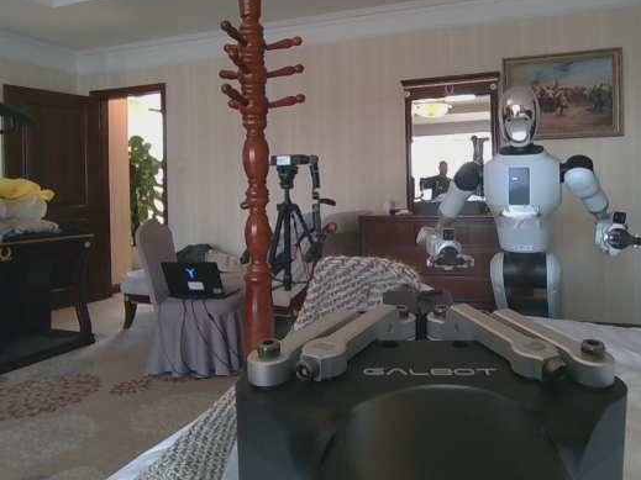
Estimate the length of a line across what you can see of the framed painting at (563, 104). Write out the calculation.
True size ≈ 59.3 cm
Endpoints: (561, 53), (565, 137)
Size in the image = √((565 - 561)² + (137 - 53)²) = 84 px
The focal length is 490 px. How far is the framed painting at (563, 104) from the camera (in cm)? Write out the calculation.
Depth = focal length · true size / size in the image = 490 · 59.3 / 84 = 345.9 cm
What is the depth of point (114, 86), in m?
4.725
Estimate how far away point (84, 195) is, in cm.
466.0
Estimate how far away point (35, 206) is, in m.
3.168
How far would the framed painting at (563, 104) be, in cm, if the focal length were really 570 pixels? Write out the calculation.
Depth = focal length · true size / size in the image = 570 · 59.3 / 84 = 402.4 cm
